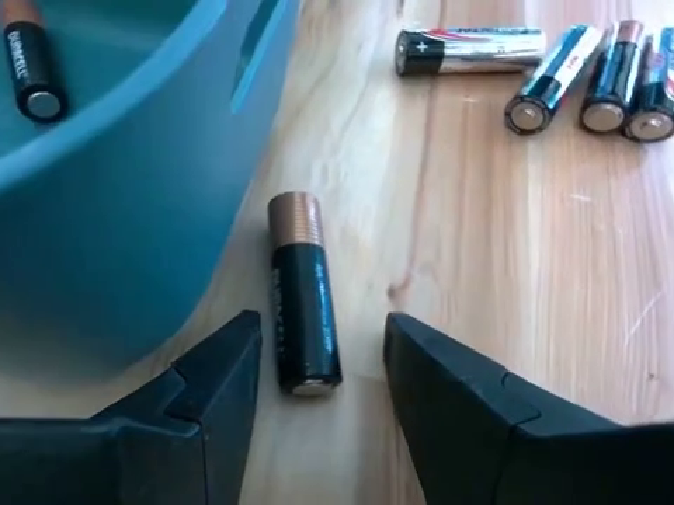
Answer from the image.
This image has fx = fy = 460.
Which has the larger depth value, the dark copper-ended battery seen at <42, 103> or the silvery-grey battery seen at <454, 49>?

silvery-grey battery

need width of the silvery-grey battery seen at <454, 49>
In inches, please. Number only.

0.6

From this photo, how wide is the copper-tipped battery seen at <311, 376>? In inches, please. Number only.

0.5

